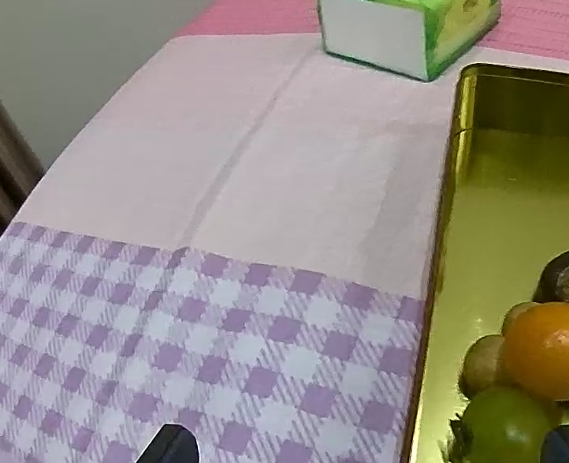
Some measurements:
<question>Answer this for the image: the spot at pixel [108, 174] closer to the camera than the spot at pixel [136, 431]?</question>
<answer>Nope.</answer>
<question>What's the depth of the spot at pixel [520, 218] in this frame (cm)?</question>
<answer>22.8</answer>
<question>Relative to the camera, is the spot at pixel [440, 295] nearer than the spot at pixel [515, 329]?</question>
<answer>Nope.</answer>
